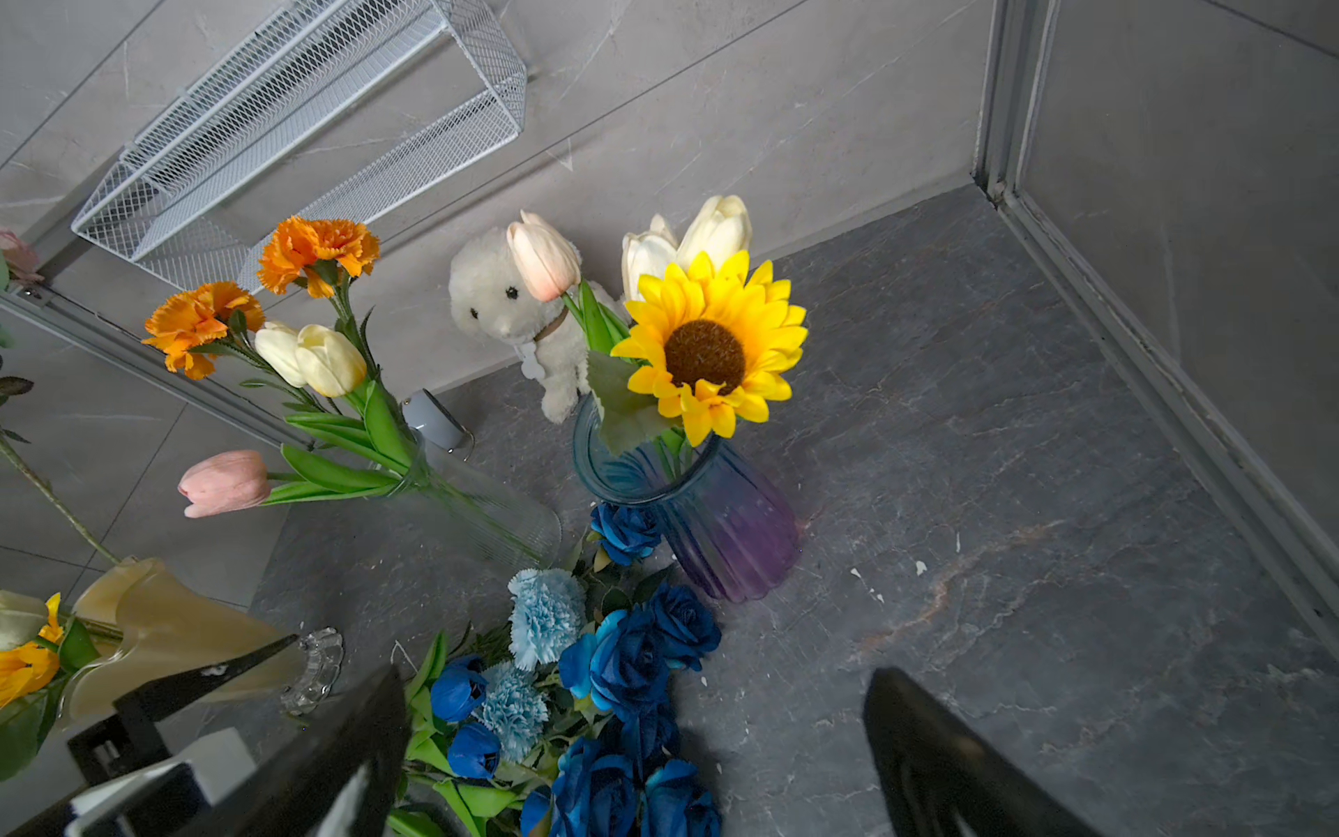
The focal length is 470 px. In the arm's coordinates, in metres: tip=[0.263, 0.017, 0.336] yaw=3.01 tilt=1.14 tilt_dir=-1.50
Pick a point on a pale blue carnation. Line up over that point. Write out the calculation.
Pale blue carnation: pixel (546, 617)
Spot straight below the gripper: (829, 761)
Error right in the picture ~ -0.192 m
Error up in the picture ~ 0.088 m
Picture right, in the arm's axes = (cos(yaw), sin(yaw)) = (cos(3.01), sin(3.01)) = (-0.991, 0.131)
Picture up, in the arm's axes = (-sin(yaw), cos(yaw)) = (-0.131, -0.991)
Move = error right * picture right + error up * picture up = -0.192 * (-0.991, 0.131) + 0.088 * (-0.131, -0.991) = (0.179, -0.112) m
Goal = tip + move = (0.263, 0.017) + (0.179, -0.112) = (0.442, -0.095) m
Distance to move = sqrt(0.179**2 + (-0.112)**2) = 0.211 m
Lined up already (within 0.02 m)? 0.211 >= 0.02, so no
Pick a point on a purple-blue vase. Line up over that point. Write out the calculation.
Purple-blue vase: pixel (722, 513)
Spot straight below the gripper: (829, 761)
Error right in the picture ~ -0.027 m
Error up in the picture ~ 0.121 m
Picture right, in the arm's axes = (cos(yaw), sin(yaw)) = (cos(3.01), sin(3.01)) = (-0.991, 0.131)
Picture up, in the arm's axes = (-sin(yaw), cos(yaw)) = (-0.131, -0.991)
Move = error right * picture right + error up * picture up = -0.027 * (-0.991, 0.131) + 0.121 * (-0.131, -0.991) = (0.011, -0.123) m
Goal = tip + move = (0.263, 0.017) + (0.011, -0.123) = (0.274, -0.106) m
Distance to move = sqrt(0.011**2 + (-0.123)**2) = 0.123 m
Lined up already (within 0.02 m)? 0.123 >= 0.02, so no
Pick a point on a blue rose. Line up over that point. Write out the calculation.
Blue rose: pixel (690, 635)
Spot straight below the gripper: (829, 761)
Error right in the picture ~ -0.085 m
Error up in the picture ~ 0.077 m
Picture right, in the arm's axes = (cos(yaw), sin(yaw)) = (cos(3.01), sin(3.01)) = (-0.991, 0.131)
Picture up, in the arm's axes = (-sin(yaw), cos(yaw)) = (-0.131, -0.991)
Move = error right * picture right + error up * picture up = -0.085 * (-0.991, 0.131) + 0.077 * (-0.131, -0.991) = (0.074, -0.087) m
Goal = tip + move = (0.263, 0.017) + (0.074, -0.087) = (0.337, -0.070) m
Distance to move = sqrt(0.074**2 + (-0.087)**2) = 0.114 m
Lined up already (within 0.02 m)? 0.114 >= 0.02, so no
